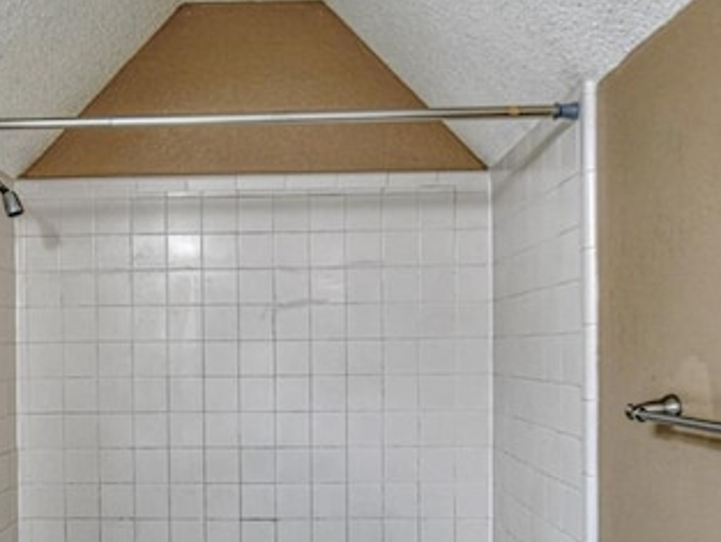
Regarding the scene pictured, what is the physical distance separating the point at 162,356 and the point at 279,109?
826 millimetres

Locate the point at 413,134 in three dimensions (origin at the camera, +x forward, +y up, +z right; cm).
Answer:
(216, 40, 14)

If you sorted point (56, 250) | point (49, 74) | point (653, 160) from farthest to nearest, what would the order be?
point (56, 250)
point (49, 74)
point (653, 160)

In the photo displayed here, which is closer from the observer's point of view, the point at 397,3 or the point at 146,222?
the point at 397,3

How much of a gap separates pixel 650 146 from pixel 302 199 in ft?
3.58

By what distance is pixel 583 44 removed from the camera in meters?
1.37

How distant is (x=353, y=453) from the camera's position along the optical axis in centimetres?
207

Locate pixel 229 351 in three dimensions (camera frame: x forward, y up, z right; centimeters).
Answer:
(206, -25, -41)

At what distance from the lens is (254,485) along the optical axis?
203cm

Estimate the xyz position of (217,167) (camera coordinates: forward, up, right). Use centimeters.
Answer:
(209, 31, -45)

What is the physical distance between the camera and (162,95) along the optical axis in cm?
206

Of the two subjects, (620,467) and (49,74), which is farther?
(49,74)

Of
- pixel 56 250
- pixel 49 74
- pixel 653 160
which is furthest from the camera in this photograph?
pixel 56 250

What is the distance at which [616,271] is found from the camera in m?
1.35

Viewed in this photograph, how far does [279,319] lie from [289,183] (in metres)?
0.42

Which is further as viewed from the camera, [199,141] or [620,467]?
[199,141]

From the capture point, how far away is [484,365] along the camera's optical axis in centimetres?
214

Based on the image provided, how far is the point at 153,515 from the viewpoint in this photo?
6.53 ft

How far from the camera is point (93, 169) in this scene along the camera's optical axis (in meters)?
2.05

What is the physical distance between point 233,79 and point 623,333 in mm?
1340

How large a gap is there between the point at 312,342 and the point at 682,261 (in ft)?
3.85

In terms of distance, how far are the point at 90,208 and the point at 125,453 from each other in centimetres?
77

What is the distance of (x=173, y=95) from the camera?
2.06 metres
